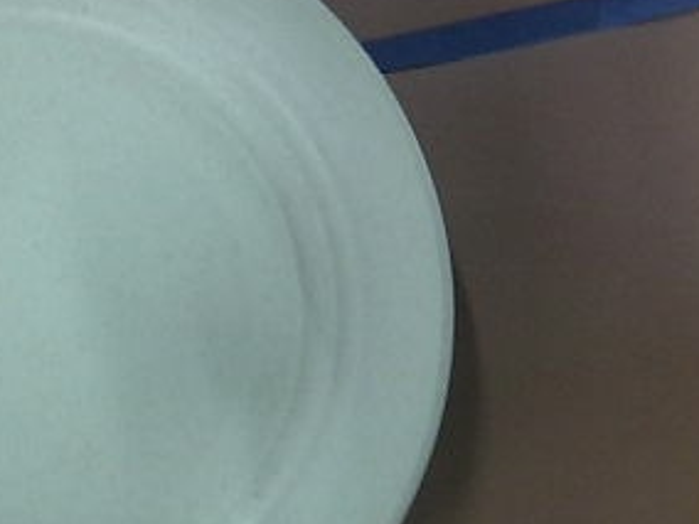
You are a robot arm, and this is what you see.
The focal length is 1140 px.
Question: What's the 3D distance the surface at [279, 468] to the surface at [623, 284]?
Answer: 3.9 inches.

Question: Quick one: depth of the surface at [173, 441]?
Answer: 10.5 inches.

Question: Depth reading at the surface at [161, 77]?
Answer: 10.8 inches.

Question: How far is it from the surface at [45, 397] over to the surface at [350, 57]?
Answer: 4.2 inches.

